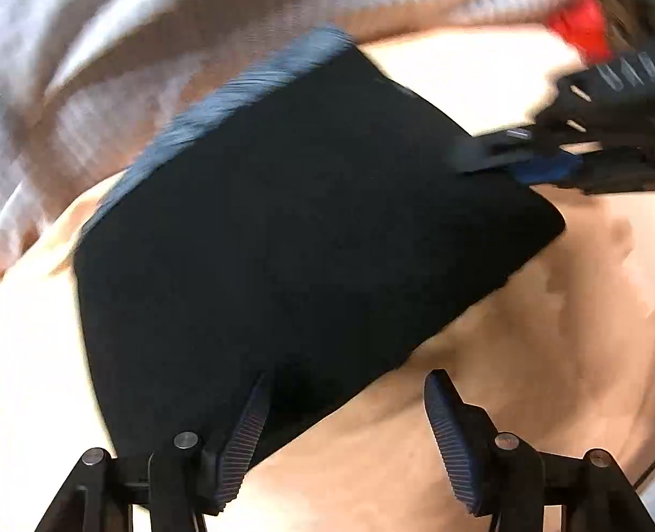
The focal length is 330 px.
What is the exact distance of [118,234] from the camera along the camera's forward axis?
0.22 m

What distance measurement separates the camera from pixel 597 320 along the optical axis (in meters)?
0.17

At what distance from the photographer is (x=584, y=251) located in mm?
186

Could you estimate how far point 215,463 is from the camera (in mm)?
66

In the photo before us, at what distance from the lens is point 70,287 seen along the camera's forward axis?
0.795 ft

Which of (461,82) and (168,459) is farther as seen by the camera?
(461,82)

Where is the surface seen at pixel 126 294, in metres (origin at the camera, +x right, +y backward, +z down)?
(-0.139, -0.200, 0.017)

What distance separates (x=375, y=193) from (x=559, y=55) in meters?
0.31

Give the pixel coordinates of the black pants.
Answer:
(289, 223)

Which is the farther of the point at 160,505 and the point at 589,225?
the point at 589,225

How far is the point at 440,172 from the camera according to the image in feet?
0.60

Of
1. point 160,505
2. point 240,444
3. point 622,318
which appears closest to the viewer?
point 160,505

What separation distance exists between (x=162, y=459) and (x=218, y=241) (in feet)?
0.49

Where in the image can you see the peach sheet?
(559, 352)

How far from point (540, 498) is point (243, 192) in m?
0.21

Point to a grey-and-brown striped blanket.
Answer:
(74, 56)

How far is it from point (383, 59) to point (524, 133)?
17.3cm

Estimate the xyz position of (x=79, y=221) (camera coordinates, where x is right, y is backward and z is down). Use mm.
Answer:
(-225, -239, -44)

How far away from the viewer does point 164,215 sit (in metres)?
0.21

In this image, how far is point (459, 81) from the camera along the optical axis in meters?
0.24
